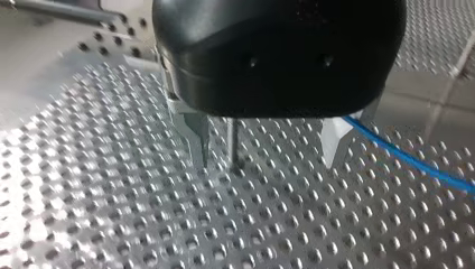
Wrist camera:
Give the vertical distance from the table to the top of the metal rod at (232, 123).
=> 46 millimeters
